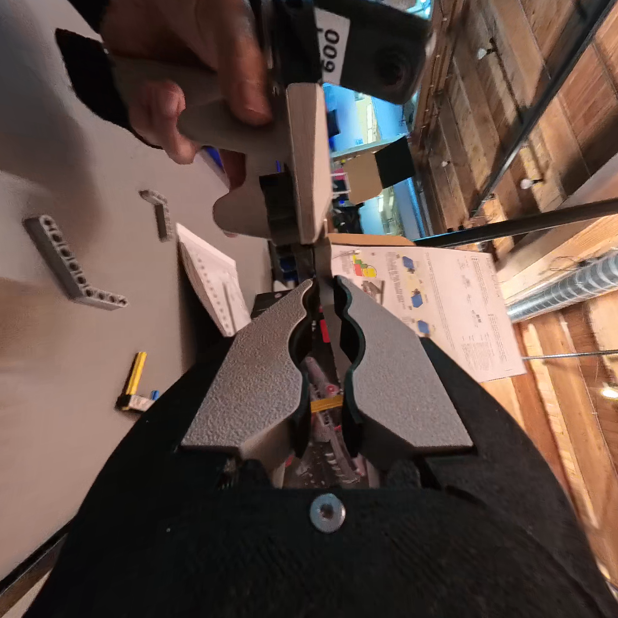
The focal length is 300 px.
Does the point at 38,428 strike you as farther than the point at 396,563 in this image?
Yes

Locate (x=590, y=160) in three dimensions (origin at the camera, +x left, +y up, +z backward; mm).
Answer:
(-2917, 1530, -2862)

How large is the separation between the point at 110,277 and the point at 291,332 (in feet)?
0.549

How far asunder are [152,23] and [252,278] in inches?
12.78

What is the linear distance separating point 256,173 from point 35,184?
11.7cm

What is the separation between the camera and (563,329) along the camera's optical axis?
12.229 ft

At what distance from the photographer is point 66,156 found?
0.623ft

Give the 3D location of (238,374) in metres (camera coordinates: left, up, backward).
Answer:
(0.019, -0.018, -0.082)

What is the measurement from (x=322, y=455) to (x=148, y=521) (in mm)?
339

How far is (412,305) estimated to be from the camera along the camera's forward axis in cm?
55.1

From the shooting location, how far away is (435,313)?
22.11 inches

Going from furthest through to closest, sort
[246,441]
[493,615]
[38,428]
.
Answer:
[38,428]
[246,441]
[493,615]

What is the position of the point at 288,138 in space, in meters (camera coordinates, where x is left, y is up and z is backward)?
(0.008, 0.067, -0.117)

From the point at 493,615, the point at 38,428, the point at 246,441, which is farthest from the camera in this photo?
the point at 38,428

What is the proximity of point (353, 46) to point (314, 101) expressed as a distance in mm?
107

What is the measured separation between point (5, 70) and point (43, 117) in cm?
2.2

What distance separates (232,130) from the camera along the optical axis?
12.2 centimetres

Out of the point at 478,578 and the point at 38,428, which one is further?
the point at 38,428

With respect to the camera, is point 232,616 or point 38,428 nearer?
point 232,616

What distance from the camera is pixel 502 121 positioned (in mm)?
4209

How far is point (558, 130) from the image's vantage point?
308.2 cm

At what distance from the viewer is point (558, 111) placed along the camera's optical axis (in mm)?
3094

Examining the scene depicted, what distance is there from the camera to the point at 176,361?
252mm
